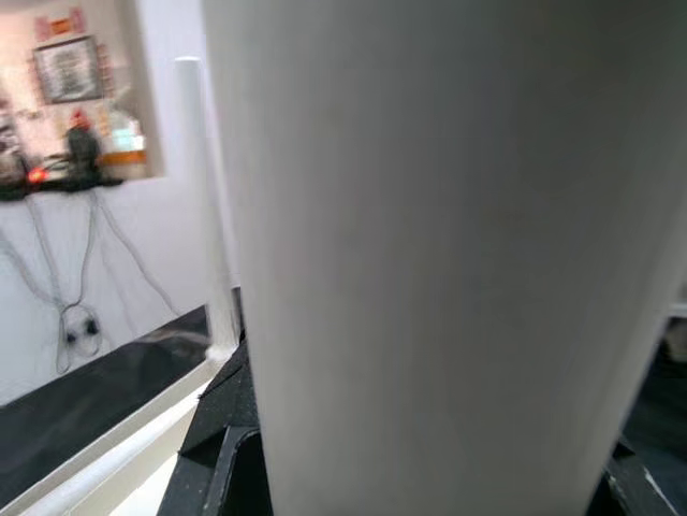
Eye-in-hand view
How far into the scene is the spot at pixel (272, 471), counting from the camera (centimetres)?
Depth: 7 cm.

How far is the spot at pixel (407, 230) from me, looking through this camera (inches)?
Approximately 2 in.

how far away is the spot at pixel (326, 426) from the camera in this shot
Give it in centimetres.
Maybe 6 cm.

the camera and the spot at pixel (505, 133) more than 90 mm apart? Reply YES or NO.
NO

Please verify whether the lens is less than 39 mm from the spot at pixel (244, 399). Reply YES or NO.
NO

